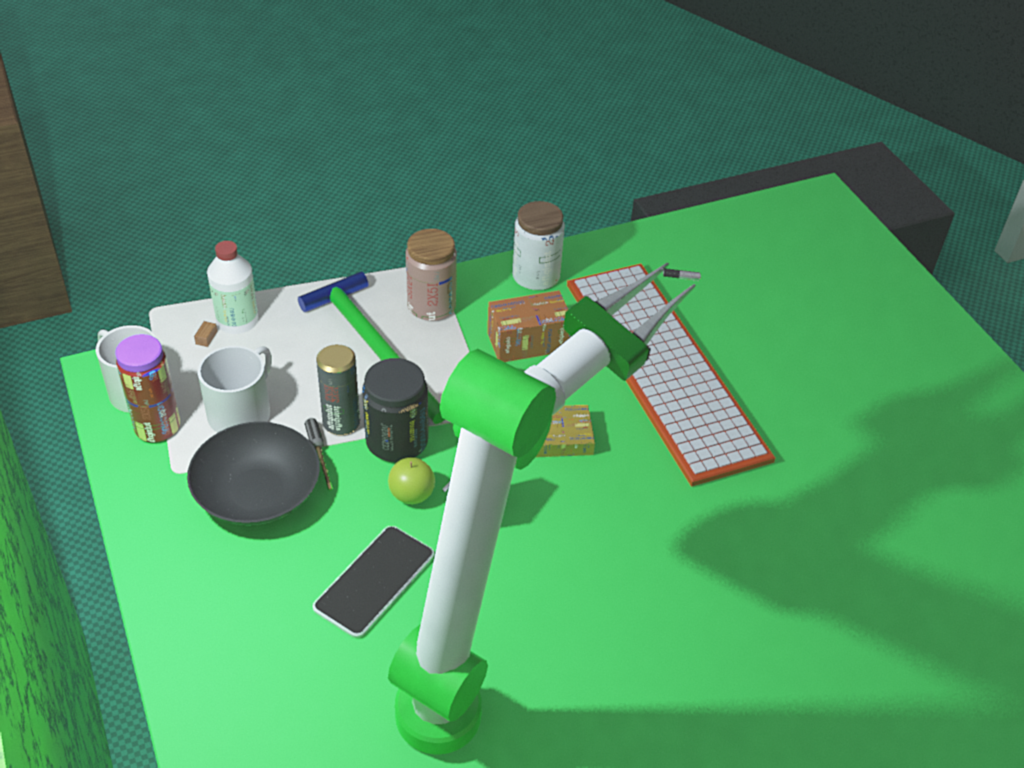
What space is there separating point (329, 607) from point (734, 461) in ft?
1.924

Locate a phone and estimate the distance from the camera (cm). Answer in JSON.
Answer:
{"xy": [373, 581], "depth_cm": 158.6}

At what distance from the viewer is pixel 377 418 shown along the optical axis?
1666 mm

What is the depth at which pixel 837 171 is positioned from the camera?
299.4 centimetres

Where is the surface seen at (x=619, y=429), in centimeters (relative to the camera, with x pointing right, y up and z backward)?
(15.3, -6.5, -179.2)

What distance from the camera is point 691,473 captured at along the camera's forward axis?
5.652 ft

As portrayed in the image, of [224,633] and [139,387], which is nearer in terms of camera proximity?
[224,633]

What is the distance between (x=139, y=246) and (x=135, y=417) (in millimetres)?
1500

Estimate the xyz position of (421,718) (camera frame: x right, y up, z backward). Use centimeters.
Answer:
(-10.2, -37.9, -142.8)

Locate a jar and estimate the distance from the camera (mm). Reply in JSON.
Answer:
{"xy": [538, 245], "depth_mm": 1916}

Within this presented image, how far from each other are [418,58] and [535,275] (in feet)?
6.437

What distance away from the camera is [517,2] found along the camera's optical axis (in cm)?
397.3

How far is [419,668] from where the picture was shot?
1366 millimetres

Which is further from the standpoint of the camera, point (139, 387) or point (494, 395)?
point (139, 387)

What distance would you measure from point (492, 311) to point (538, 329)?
0.241ft

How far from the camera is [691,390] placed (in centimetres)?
182.7

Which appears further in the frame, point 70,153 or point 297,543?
point 70,153

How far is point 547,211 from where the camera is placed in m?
1.926

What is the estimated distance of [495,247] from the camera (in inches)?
123.85
